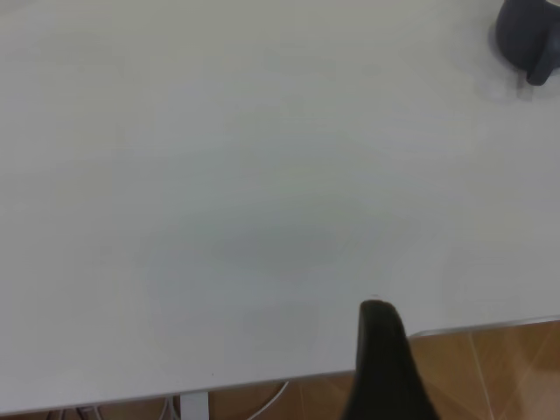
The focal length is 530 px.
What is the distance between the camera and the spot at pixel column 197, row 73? 0.569 metres
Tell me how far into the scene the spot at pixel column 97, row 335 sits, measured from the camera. 0.452 metres
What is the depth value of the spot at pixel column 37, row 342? 0.451 metres
